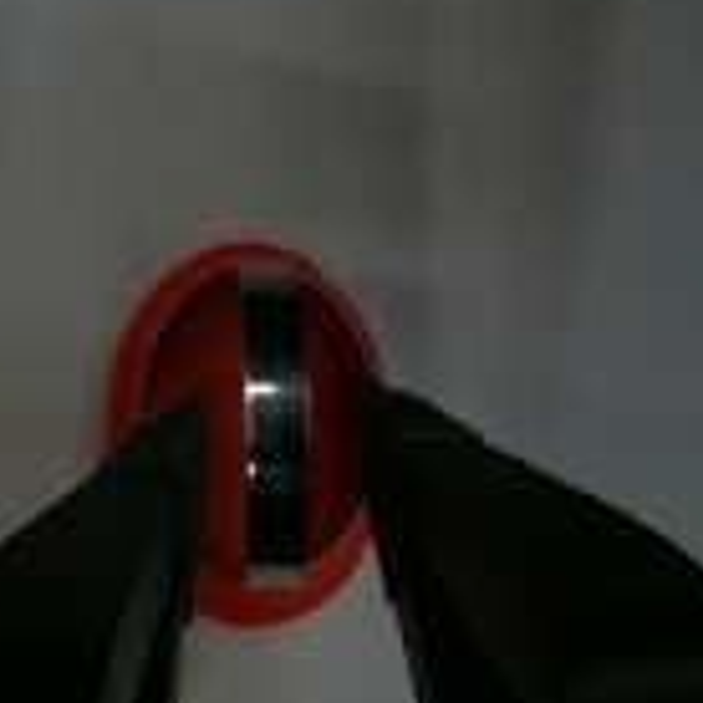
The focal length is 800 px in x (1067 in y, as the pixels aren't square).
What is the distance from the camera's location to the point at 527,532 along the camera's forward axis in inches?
3.67

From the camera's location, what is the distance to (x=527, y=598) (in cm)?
8.2

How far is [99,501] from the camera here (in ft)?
0.324

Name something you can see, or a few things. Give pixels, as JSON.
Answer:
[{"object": "cutter", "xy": [257, 435]}]

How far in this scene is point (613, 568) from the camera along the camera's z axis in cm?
8.6

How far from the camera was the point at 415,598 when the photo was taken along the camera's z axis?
0.400 ft

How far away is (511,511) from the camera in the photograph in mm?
98

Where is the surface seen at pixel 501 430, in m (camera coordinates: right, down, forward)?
(0.043, 0.017, 0.241)

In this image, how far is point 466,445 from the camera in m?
0.116

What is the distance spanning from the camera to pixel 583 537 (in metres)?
0.092

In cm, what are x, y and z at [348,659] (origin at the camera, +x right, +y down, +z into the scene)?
(-0.1, 6.4, 22.6)
